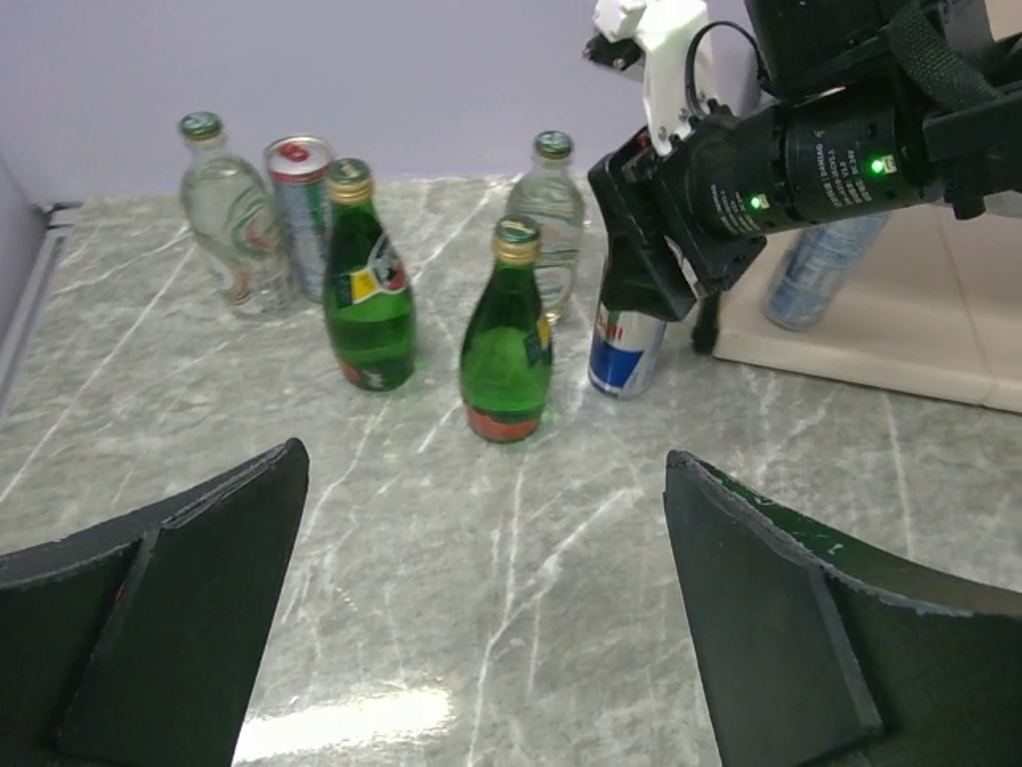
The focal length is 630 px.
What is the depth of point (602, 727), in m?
0.371
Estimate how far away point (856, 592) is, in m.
0.069
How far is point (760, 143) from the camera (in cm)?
28.8
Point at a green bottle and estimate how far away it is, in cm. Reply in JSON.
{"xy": [508, 347], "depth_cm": 39.8}
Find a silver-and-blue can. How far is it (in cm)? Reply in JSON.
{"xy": [815, 270], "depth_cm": 48.5}
